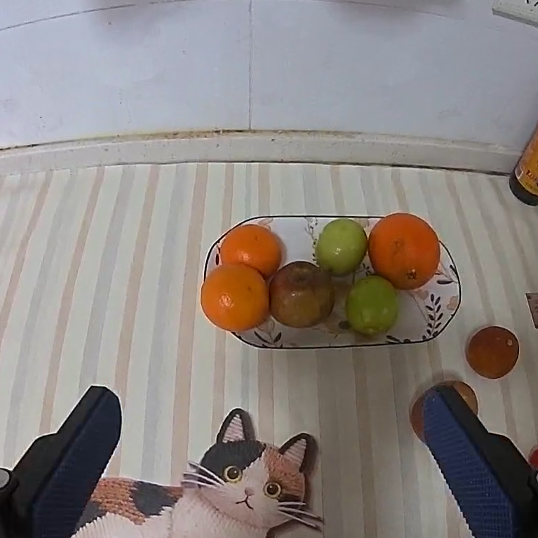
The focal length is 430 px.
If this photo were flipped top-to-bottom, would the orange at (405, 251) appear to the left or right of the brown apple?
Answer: right
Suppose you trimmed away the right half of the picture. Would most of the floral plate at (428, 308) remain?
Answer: no
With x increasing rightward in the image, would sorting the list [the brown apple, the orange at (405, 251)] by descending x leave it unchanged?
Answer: no
